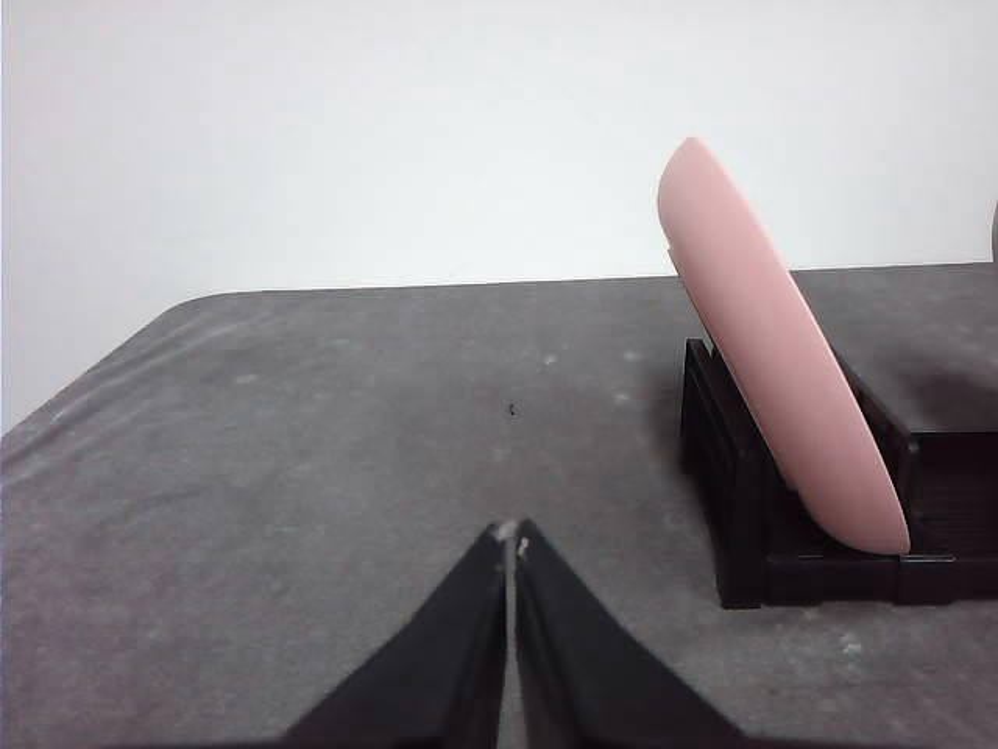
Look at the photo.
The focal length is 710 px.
Prompt: Quick sanity check: is the pink plate seen at column 778, row 359 closer than 6 cm to the end effector tips?
Response: No.

